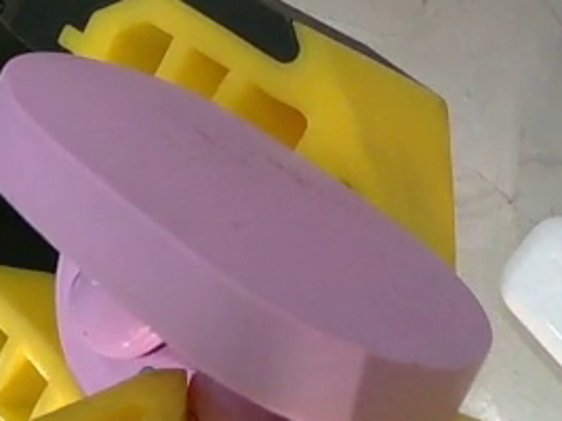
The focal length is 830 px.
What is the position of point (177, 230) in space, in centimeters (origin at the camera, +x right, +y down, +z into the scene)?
(-0.9, 0.2, 6.9)

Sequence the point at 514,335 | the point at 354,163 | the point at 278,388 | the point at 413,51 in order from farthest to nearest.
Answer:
the point at 413,51 → the point at 514,335 → the point at 354,163 → the point at 278,388

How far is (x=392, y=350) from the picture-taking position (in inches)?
2.71

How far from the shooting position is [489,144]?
37.1cm

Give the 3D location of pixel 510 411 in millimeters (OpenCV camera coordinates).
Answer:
(91, 79, 345)

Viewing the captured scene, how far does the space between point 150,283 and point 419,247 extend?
3.1cm

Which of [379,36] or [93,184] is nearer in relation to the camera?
[93,184]

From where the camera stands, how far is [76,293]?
0.102 metres

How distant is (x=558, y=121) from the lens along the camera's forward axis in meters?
0.351

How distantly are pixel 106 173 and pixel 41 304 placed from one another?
0.064 meters

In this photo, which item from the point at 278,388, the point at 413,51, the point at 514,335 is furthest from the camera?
the point at 413,51

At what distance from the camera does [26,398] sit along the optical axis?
12.9 cm

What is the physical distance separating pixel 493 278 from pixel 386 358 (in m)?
0.303

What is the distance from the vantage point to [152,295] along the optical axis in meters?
0.069

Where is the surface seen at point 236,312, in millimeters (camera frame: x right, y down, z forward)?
(-4, 8, 67)

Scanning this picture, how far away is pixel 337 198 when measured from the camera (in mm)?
88

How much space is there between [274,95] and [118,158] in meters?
0.038

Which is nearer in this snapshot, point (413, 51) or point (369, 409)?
point (369, 409)

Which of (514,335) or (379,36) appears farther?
(379,36)

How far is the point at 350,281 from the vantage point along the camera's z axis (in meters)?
0.075

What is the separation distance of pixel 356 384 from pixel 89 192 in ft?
0.091

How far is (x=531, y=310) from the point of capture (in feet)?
1.064

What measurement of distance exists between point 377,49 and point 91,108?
358mm
